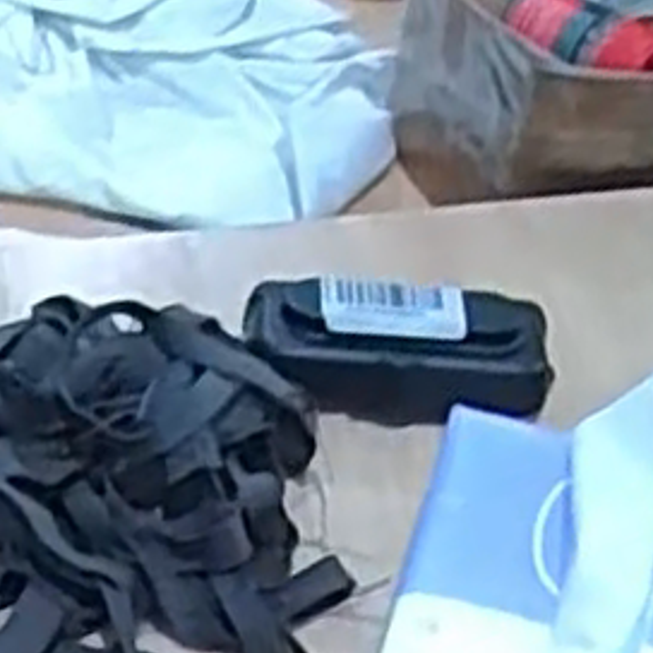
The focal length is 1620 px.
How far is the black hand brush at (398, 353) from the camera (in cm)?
57.2
